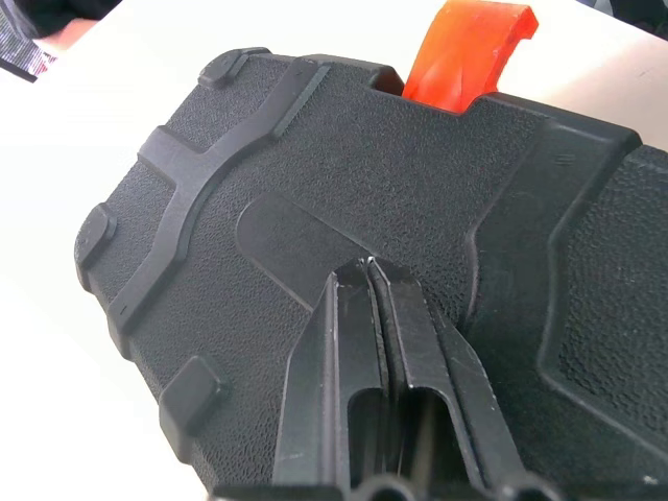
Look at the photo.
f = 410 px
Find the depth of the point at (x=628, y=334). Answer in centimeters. 7.9
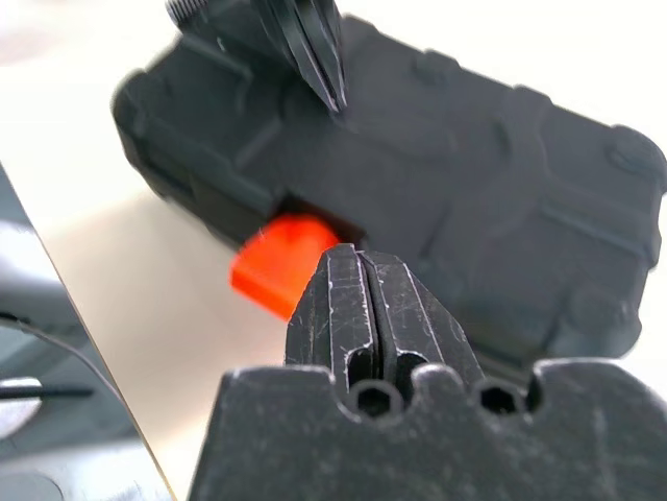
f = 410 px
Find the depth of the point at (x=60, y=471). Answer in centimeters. 29.8
